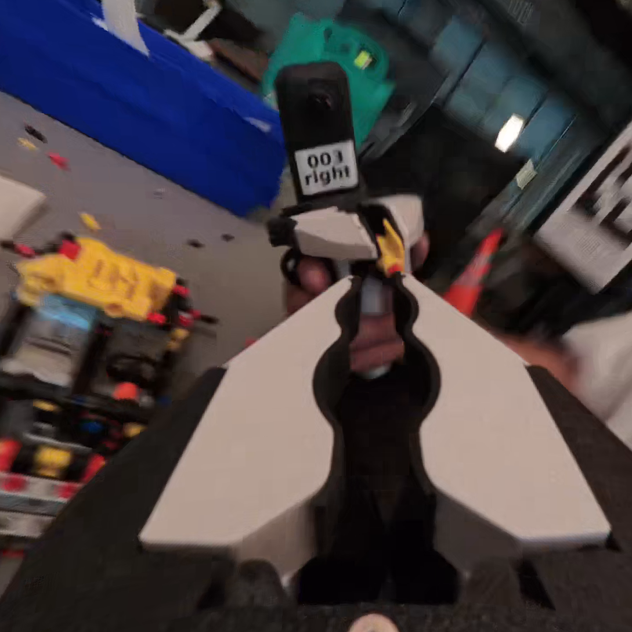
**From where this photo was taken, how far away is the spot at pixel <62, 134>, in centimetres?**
About 48.3 cm.

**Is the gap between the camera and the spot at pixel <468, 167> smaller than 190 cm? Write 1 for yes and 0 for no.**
1

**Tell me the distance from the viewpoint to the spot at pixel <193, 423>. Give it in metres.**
About 0.085 m.

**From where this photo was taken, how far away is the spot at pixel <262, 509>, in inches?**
About 2.7 in.

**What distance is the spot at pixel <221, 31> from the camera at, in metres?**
About 3.739 m.

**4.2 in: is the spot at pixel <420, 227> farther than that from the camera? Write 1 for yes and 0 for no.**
1

